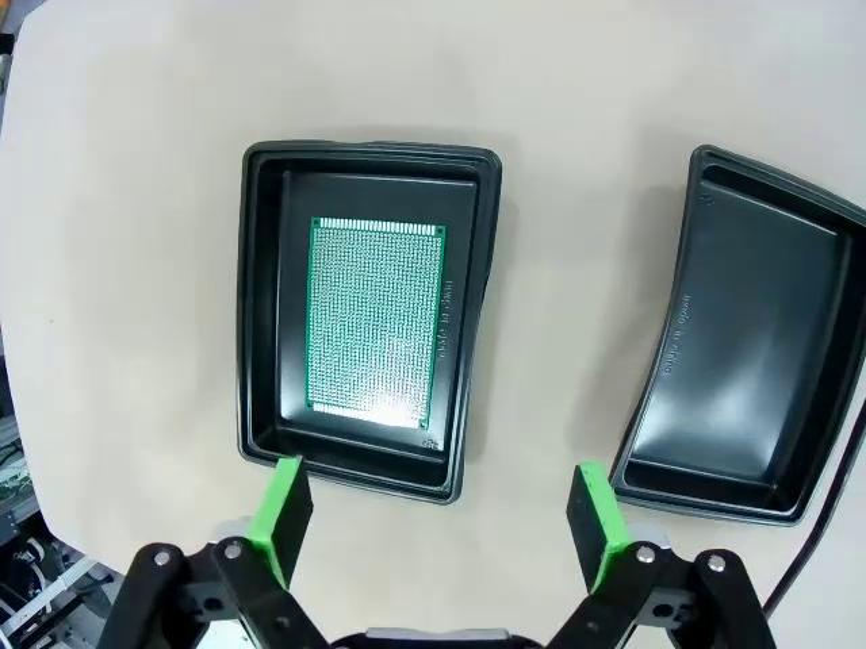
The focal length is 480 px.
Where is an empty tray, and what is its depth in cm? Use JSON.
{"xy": [743, 350], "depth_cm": 23.9}
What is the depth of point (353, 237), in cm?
27.0
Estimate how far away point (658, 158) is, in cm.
22.9
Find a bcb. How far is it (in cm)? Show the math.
Location: (374, 326)
Opposite edges: (367, 419), (378, 220)
Size in pixels = √((378 − 367)² + (419 − 220)²) = 199 px
Actual size ≈ 11.9 cm
Depth = focal length × actual size / size in pixels = 480 × 11.9 / 199 = 28.7 cm
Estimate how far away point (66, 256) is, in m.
0.321
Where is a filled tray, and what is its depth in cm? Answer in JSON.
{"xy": [259, 311], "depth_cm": 27.1}
